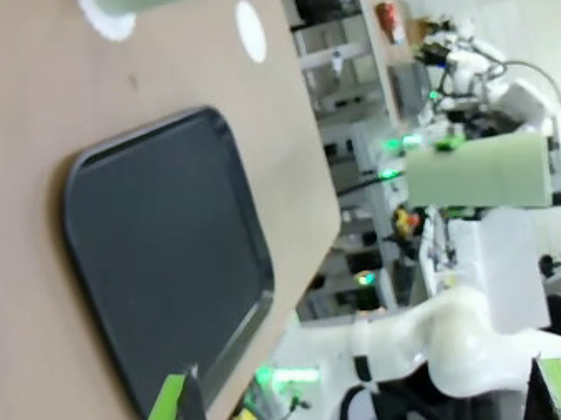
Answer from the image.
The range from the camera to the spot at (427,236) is 2.57 metres.
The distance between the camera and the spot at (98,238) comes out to 0.48 metres.
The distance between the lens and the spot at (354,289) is 3.22 metres.
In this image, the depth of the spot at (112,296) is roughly 0.48 metres.
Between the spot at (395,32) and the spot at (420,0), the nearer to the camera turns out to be the spot at (395,32).
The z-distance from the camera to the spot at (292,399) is 1.04 metres.
